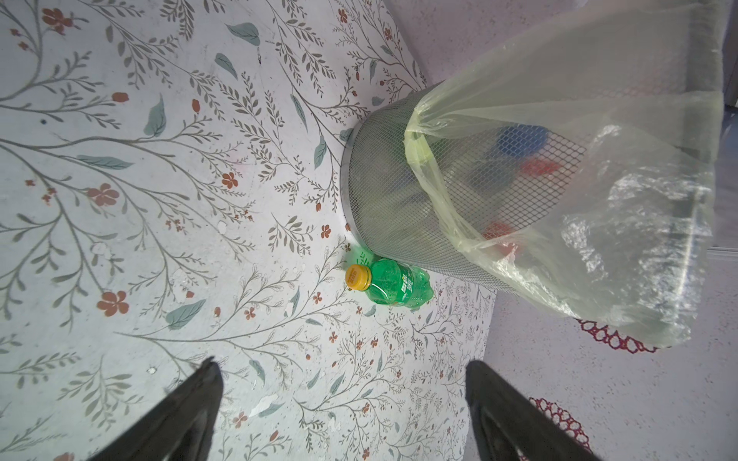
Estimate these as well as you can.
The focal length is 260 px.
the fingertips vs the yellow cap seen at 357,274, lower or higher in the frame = lower
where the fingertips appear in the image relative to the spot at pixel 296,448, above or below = above
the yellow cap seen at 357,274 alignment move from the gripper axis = 8 mm to the right, 103 mm down
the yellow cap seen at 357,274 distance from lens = 318 mm
